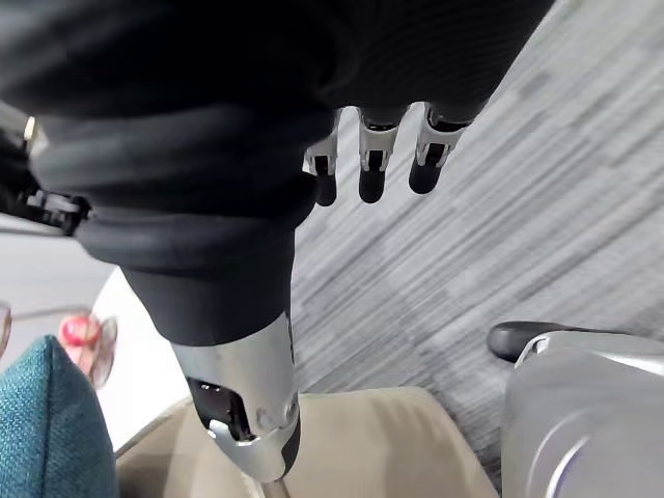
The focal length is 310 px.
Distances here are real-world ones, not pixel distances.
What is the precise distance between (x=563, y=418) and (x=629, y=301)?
37.6cm

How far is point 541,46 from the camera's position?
2.108 ft

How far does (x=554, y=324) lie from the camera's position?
49.0 centimetres

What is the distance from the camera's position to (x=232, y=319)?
2.42 inches

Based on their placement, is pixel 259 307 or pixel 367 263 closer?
pixel 259 307

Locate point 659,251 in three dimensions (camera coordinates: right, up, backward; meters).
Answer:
(0.489, 0.014, -0.448)

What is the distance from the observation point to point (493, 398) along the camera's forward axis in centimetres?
51.6

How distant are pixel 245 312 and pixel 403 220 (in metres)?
0.697

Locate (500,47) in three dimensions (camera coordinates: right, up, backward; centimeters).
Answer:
(3.4, 4.1, -6.0)

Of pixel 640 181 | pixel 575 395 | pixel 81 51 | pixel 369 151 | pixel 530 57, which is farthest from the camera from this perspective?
pixel 530 57

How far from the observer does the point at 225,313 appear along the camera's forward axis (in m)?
0.060

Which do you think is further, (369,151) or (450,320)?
(450,320)

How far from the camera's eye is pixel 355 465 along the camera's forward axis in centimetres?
33.8

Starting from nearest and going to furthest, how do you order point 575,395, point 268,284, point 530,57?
point 268,284 → point 575,395 → point 530,57

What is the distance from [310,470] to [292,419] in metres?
0.265

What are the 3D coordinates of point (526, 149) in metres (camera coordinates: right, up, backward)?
(0.388, 0.213, -0.600)

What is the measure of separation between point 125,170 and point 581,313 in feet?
2.023

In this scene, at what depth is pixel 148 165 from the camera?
44 millimetres

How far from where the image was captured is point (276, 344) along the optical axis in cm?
7.1

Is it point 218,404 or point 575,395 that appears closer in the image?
point 218,404

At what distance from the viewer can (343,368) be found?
2.285 ft

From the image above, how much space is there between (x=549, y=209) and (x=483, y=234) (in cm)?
11.1

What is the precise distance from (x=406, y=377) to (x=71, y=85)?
65.3 cm
